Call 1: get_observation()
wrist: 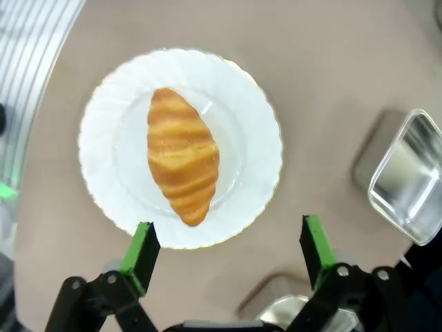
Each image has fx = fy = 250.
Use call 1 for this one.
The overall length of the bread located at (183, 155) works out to five inches.
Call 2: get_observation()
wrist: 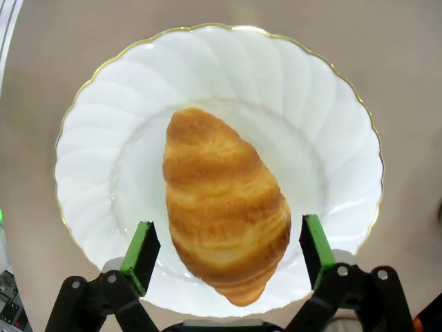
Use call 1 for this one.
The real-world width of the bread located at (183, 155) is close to three inches.
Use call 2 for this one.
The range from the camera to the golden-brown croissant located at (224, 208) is five inches.
